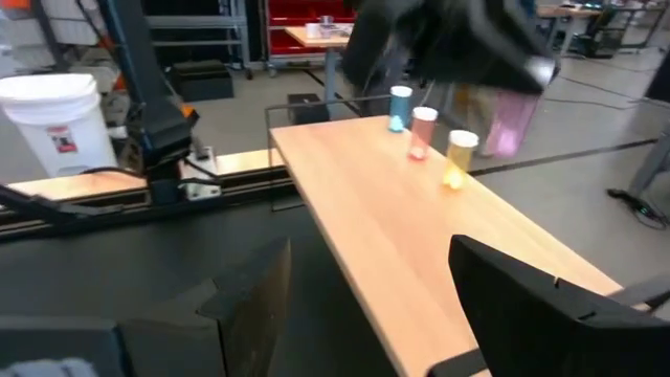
Depth-wise, along the approach, the blue bottle at (399,126) lies in front of the fingers by 403 mm.
The approach-axis offset between the TCP and the white cap at (464,139) is 244 mm.
Relative to the gripper, the blue bottle at (399,126) is on the right.
In the photo, the white cap at (464,139) is found to the right of the gripper.
